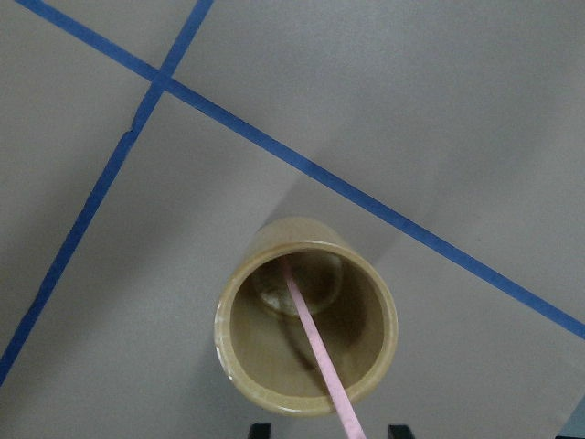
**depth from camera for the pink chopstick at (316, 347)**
About 20.8 centimetres.

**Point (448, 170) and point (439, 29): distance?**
About 10.1 centimetres.

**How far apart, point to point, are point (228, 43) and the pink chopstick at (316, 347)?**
About 21.8 centimetres.

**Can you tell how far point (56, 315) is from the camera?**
About 31.9 centimetres.

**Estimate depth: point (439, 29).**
About 30.2 centimetres.

